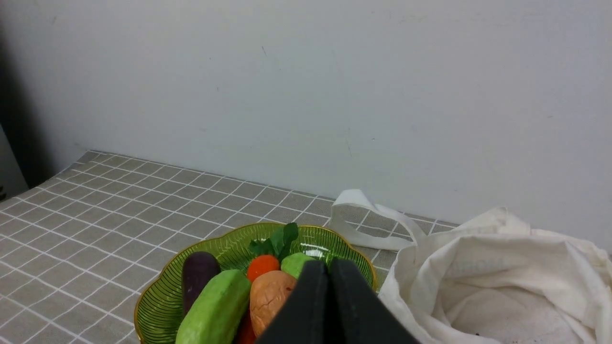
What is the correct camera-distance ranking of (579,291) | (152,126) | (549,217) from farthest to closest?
(152,126)
(549,217)
(579,291)

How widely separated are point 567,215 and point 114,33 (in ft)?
2.36

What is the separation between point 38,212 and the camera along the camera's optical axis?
71.7 centimetres

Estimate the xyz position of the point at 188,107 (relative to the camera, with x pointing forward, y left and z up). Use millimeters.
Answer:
(733, 198, 117)

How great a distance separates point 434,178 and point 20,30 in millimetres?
800

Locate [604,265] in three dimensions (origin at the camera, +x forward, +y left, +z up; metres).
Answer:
(0.398, -0.275, -0.082)

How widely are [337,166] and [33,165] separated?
828mm

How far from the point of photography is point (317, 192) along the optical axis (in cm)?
71.4

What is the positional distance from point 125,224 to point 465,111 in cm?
51.7

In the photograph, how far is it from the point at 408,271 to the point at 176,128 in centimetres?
52.8

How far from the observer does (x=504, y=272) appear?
0.44 m

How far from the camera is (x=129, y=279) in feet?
1.81

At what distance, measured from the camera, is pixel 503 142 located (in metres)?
0.52

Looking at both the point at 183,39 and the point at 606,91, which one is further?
the point at 183,39

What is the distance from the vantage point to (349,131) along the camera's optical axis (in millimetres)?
613

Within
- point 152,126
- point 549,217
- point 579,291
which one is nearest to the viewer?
point 579,291

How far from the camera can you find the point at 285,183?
0.74 metres

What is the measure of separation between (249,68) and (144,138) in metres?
0.32

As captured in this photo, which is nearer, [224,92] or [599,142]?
[599,142]

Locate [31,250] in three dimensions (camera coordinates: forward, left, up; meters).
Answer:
(0.623, 0.392, -0.105)

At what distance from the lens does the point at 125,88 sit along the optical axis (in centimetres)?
77.7

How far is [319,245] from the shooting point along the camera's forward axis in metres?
0.53

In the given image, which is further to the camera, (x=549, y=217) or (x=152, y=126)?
(x=152, y=126)
